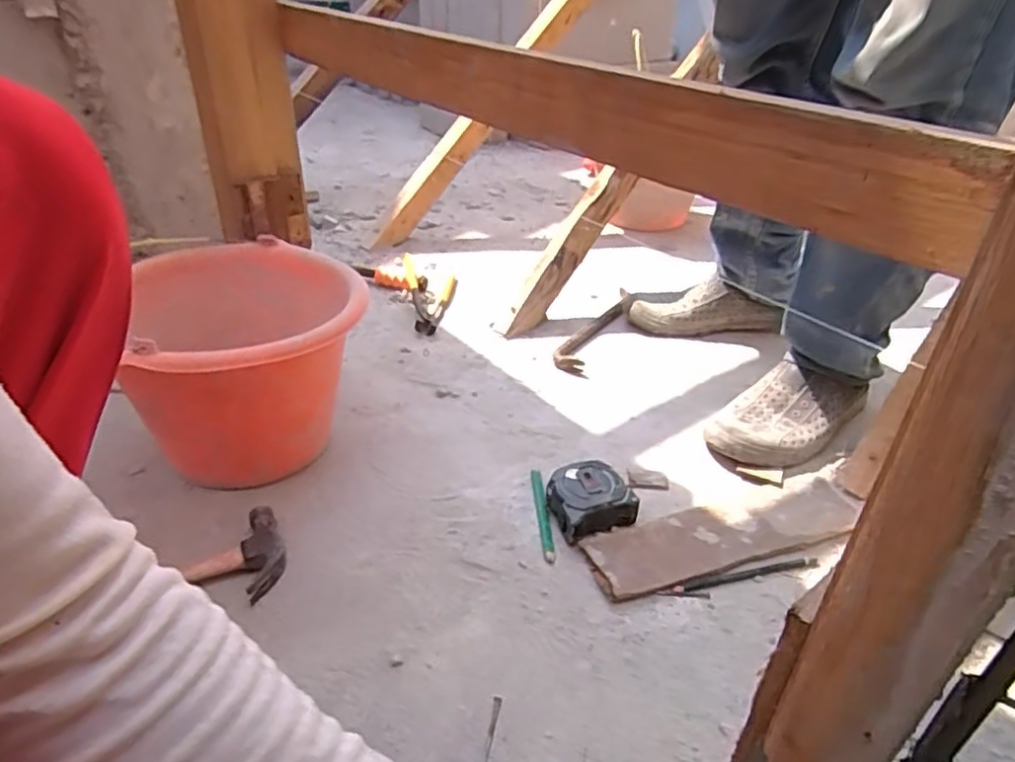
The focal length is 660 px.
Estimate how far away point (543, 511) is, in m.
0.72
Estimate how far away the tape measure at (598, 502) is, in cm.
71.8
